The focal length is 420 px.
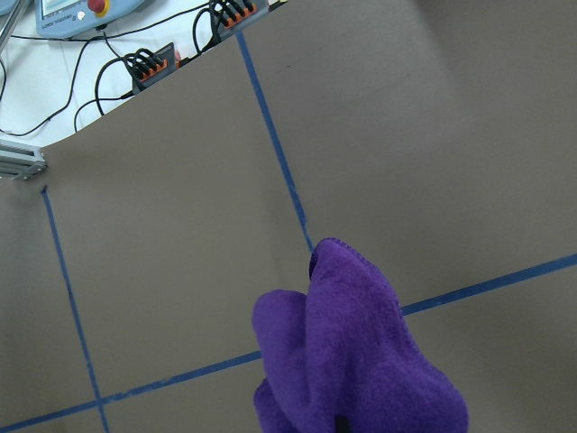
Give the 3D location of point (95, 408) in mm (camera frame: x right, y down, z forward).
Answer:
(-289, 287, 618)

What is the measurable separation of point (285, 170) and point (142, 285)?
0.266 meters

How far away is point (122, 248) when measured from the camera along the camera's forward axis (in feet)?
1.999

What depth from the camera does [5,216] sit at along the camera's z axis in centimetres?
70.7

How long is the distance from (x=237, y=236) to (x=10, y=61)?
714 millimetres

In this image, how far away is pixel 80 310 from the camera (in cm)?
63.5

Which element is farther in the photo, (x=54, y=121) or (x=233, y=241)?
(x=54, y=121)

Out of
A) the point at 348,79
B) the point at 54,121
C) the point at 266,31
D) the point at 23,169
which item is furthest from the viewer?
the point at 54,121

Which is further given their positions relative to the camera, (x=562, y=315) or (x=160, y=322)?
(x=160, y=322)

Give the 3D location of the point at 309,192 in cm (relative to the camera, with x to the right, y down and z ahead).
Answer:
(2.4, -2.7, 50.4)

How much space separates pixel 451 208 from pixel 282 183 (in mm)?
198

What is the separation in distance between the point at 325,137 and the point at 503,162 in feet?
0.639

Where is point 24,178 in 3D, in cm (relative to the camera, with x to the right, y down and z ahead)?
(-43.0, -6.0, 67.6)

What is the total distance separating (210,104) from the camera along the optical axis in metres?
0.561

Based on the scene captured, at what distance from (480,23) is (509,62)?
0.177 feet

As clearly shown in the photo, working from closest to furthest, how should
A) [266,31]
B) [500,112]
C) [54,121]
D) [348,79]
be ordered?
1. [500,112]
2. [348,79]
3. [266,31]
4. [54,121]

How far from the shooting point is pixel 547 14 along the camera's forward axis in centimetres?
41.6

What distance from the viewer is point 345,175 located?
488 millimetres

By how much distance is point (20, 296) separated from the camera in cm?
68.7

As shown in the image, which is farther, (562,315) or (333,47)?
(333,47)

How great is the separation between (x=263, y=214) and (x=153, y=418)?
1.071 ft

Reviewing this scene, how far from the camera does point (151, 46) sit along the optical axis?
0.727 m

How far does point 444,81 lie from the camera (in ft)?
1.480
